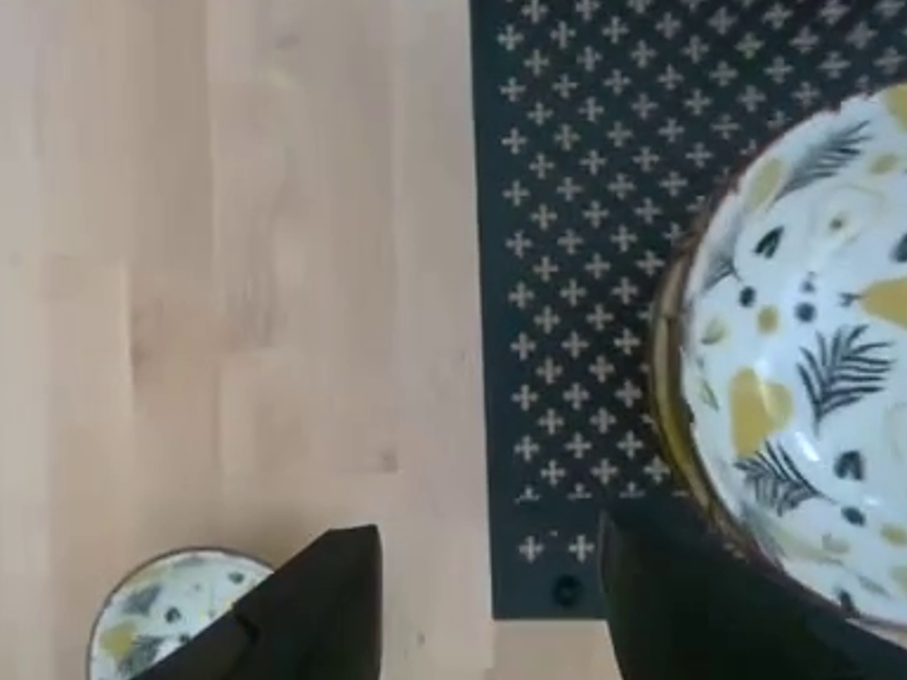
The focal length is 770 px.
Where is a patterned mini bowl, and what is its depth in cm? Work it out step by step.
Pixel: (178, 593)
Opposite edges: (88, 660), (232, 552)
Apparent span = sqrt((232 - 88)^2 + (660 - 552)^2) = 180 px
Physical span: about 8.8 cm
Distance from the camera = focal length * physical span / apparent span = 770 * 8.8 / 180 = 37.6 cm
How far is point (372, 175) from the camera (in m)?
0.379
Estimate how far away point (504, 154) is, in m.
0.243
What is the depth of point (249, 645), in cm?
6.7
